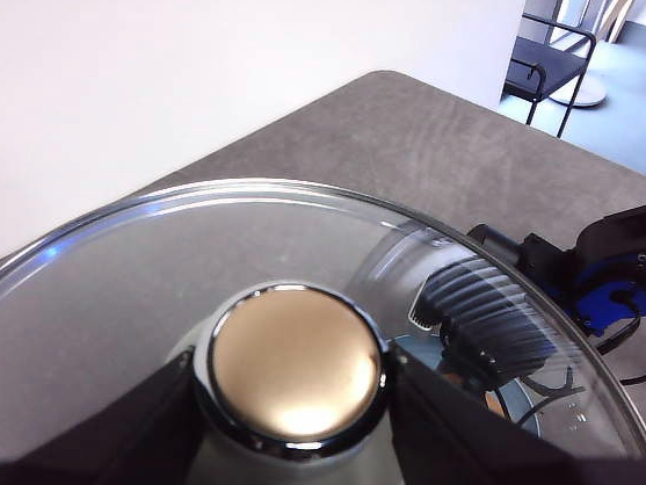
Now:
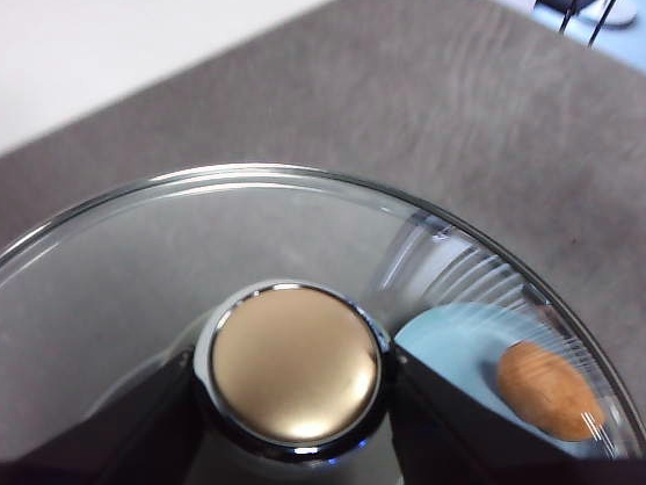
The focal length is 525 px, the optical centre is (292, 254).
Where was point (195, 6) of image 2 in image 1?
[201, 114]
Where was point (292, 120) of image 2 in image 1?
hidden
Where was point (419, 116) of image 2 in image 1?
[384, 190]
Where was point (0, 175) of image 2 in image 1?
hidden
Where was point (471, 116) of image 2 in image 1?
[428, 188]
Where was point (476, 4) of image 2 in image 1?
[432, 100]
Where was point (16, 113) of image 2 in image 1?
[60, 201]
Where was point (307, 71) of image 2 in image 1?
[293, 159]
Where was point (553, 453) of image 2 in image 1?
on the gripper
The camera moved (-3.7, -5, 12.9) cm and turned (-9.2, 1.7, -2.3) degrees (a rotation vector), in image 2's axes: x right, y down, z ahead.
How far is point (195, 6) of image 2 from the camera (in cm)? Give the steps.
Match in image 1: (201, 114)
Lens distortion: small
Corrected for the turn = (201, 114) rotated by (9.2, -1.7, 2.3) degrees = (187, 14)
Disparity in x = 187 − 195 = -8 px, too small to triangulate
Depth ≈ 70.0 cm
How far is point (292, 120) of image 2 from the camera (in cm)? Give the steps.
Match in image 1: hidden, so can't triangulate
Depth ≈ 69.2 cm
